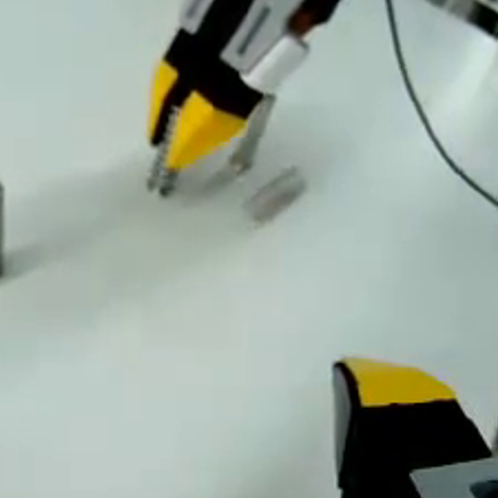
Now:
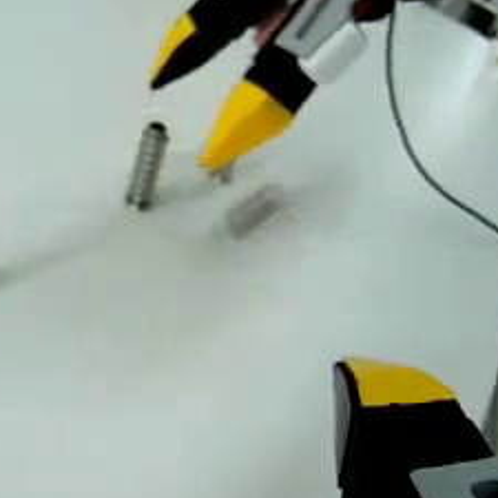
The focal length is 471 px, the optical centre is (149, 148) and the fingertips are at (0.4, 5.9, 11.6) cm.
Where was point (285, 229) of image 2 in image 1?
[304, 216]
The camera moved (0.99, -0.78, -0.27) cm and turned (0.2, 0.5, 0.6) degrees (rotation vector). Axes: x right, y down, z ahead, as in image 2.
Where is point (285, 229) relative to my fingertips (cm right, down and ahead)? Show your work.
Same point in image 1: (304, 216)
Lens distortion: too large to triangulate
Estimated depth ≈ 29.7 cm
Right of the camera ≈ 8.9 cm
Down from the camera ≈ 5.3 cm
Offset = (right, down, depth) − fingertips = (8.9, 5.3, 29.7) − (0.4, 5.9, 11.6) = (8.5, -0.6, 18.1) cm
If I closed now, would that point be between the fingertips? no
